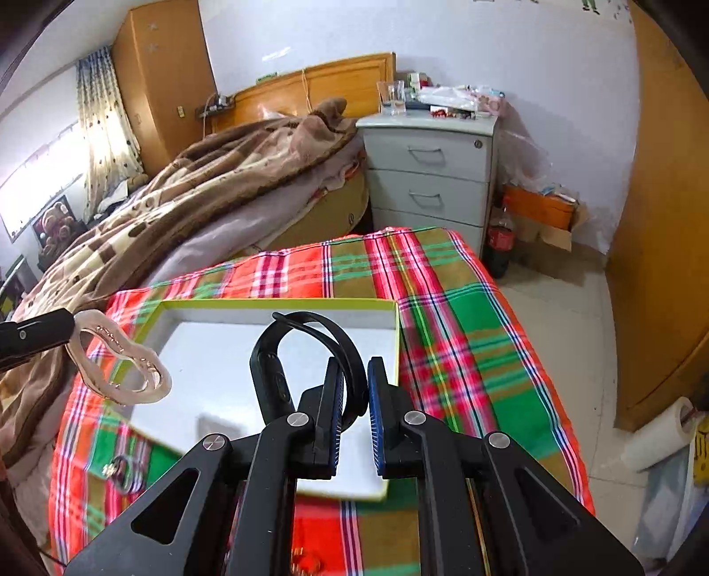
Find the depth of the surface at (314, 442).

72 millimeters.

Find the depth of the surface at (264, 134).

942 millimeters.

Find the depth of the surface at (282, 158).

843 millimeters.

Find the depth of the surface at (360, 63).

861 millimeters.

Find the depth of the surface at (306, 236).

742 millimeters.

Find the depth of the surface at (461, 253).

302 millimeters.

